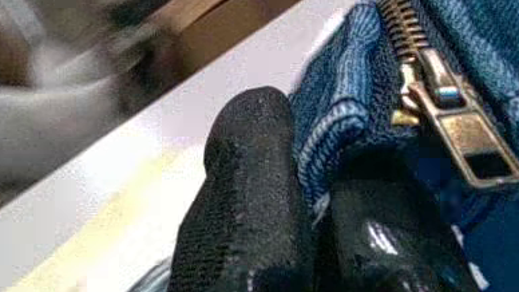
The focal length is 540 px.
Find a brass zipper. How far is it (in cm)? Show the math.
Pixel: (436, 93)
Opposite edges: (400, 125), (466, 79)
Span in the image = sqrt((466 - 400)**2 + (125 - 79)**2) = 80 px
Actual span ~ 1.1 cm
Depth = focal length * actual span / span in the image = 540 * 1.1 / 80 = 7.4 cm
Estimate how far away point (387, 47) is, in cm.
7.9
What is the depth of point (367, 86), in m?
0.073
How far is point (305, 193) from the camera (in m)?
0.067
